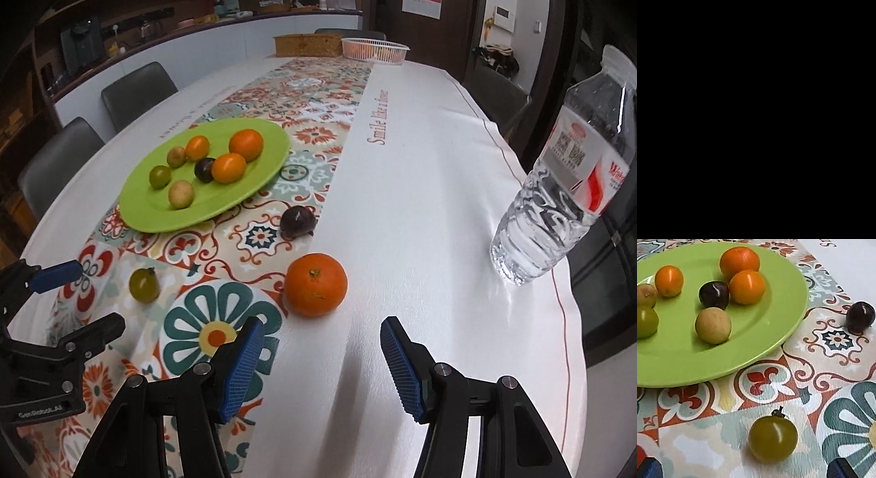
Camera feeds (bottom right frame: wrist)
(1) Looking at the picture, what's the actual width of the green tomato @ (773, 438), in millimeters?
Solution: approximately 29 millimeters
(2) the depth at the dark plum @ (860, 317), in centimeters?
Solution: approximately 19.7 centimeters
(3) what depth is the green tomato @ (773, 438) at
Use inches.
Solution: approximately 5.4 inches
